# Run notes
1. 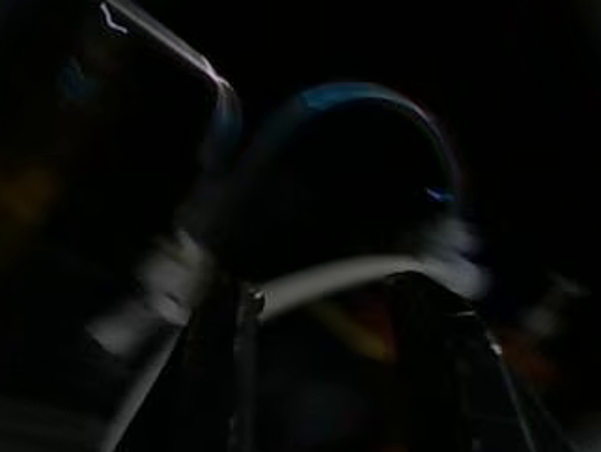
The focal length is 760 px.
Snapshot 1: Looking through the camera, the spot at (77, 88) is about 453 millimetres away.
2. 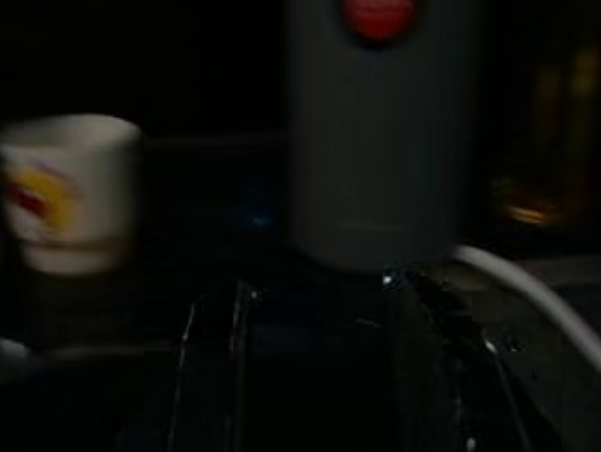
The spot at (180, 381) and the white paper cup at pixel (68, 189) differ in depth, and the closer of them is the spot at (180, 381).
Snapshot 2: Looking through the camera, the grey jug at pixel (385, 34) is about 415 millimetres away.
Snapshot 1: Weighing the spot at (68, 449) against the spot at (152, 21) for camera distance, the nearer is the spot at (152, 21).
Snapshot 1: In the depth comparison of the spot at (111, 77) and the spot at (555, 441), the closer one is the spot at (555, 441).
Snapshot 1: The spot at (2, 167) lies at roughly 449 millimetres from the camera.
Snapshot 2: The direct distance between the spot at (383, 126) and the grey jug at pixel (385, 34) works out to 52 millimetres.
